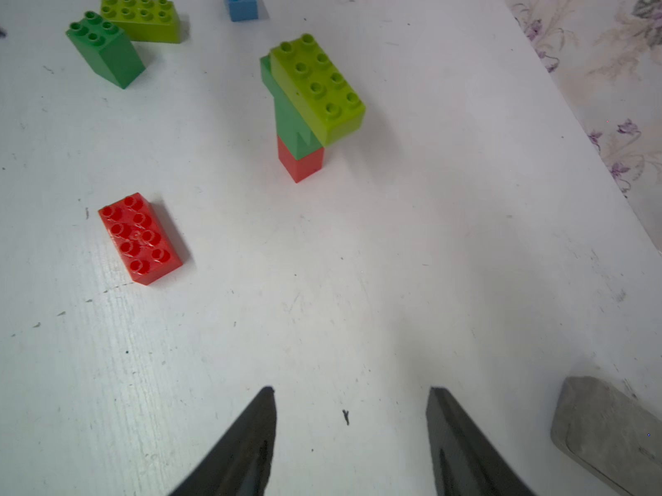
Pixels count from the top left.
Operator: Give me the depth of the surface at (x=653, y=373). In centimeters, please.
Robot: roughly 28.4 cm
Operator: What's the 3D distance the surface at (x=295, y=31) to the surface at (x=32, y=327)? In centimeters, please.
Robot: roughly 37.0 cm
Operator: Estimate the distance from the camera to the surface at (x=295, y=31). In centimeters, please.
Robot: roughly 34.1 cm
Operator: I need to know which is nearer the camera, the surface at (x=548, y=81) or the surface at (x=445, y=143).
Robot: the surface at (x=445, y=143)
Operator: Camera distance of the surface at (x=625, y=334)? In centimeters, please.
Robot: roughly 29.2 cm
